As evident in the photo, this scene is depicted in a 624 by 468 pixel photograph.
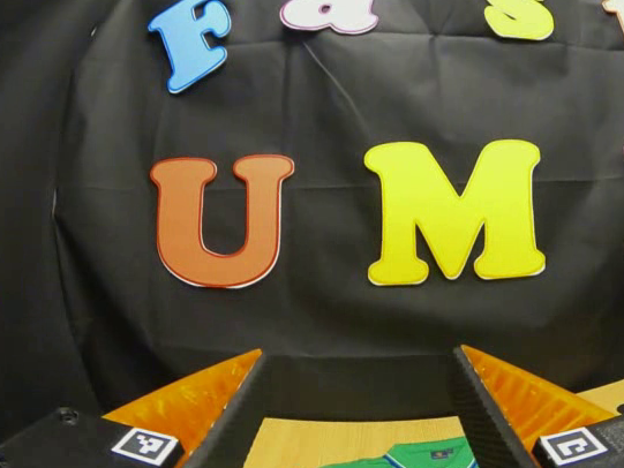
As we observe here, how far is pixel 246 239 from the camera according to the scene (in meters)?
0.59

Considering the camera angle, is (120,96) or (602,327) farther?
(120,96)

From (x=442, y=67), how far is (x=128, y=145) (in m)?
0.58

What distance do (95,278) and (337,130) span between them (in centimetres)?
54.5

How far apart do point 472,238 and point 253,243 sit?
34.4cm

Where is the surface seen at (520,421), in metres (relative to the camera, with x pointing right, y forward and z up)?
(0.063, 0.090, -0.071)

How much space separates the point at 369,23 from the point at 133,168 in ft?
1.68

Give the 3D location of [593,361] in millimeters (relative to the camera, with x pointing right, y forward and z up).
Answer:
(504, 501, -289)

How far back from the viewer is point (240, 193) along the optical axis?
23.32 inches

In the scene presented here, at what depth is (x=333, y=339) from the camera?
0.57 meters

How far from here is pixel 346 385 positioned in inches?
22.57

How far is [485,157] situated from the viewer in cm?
51.2

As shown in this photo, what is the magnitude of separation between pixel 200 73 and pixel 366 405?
72.4 cm

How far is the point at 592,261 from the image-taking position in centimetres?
49.2

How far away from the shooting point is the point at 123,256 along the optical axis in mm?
625

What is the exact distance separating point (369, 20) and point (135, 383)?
89.2 cm

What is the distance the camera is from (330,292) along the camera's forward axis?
0.57 meters

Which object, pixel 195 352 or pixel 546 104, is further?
pixel 195 352

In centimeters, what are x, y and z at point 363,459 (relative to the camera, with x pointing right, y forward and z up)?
(5.8, 44.0, -37.5)

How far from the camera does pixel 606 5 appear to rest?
425mm

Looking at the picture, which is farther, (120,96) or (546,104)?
(120,96)
